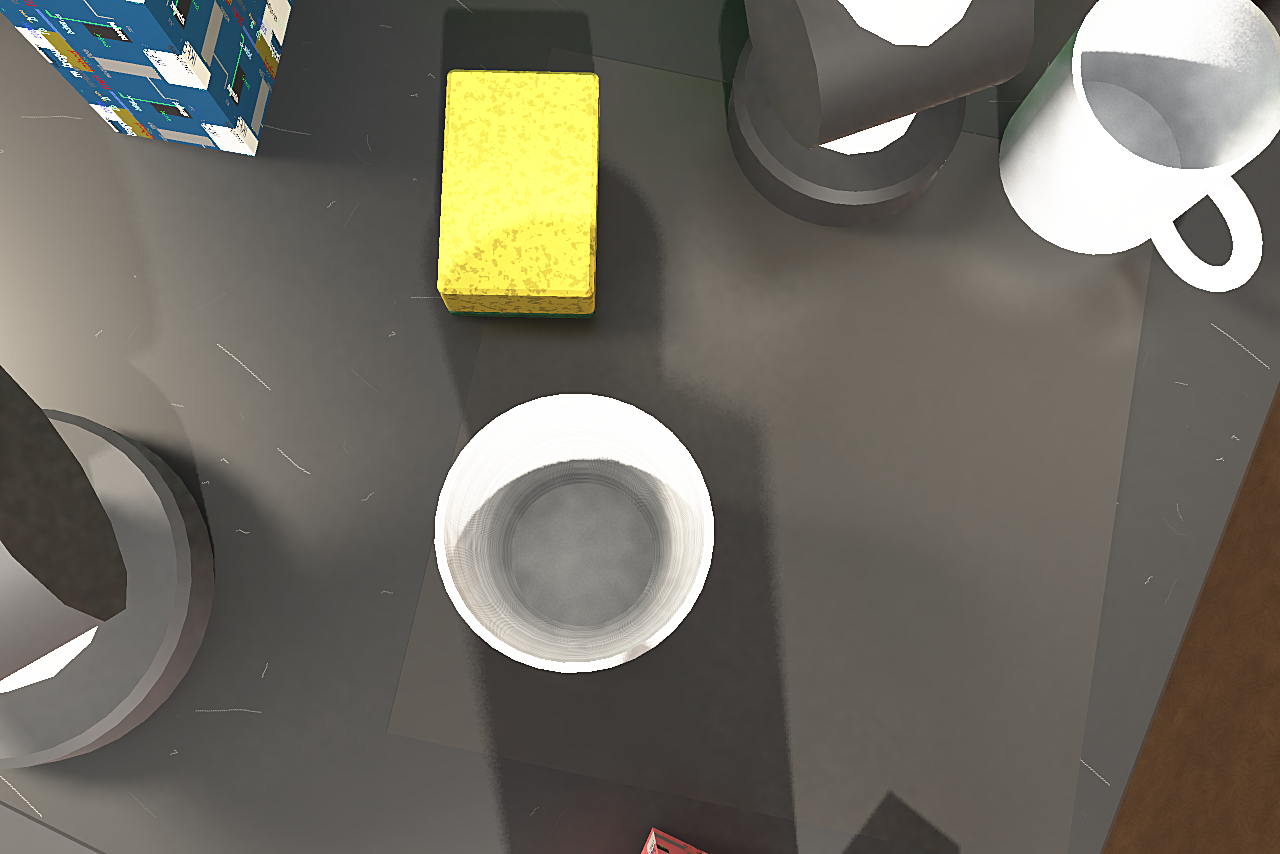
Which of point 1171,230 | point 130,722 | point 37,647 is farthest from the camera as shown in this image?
point 1171,230

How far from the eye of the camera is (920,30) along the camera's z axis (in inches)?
16.03

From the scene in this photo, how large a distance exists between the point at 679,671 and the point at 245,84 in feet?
0.971

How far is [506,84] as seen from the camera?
0.501 metres

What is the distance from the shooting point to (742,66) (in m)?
0.506

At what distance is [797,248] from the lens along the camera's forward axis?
20.77 inches

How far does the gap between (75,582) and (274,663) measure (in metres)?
0.136

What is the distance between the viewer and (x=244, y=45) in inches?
19.54

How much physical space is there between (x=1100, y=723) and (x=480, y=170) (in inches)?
13.07

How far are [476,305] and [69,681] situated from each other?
0.683 ft

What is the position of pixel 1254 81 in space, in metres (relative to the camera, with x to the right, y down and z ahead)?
(0.234, -0.131, 0.471)

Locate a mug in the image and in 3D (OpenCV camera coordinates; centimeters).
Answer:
[1160,111], at (22.5, -13.7, 53.6)

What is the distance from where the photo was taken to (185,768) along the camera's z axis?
48.6cm

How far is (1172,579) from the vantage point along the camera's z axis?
19.92 inches

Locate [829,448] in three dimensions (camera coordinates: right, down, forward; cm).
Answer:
(7.8, 0.9, 51.3)

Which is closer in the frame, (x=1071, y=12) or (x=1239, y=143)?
(x=1239, y=143)

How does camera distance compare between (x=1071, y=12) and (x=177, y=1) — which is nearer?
(x=177, y=1)

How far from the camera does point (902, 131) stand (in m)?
0.495
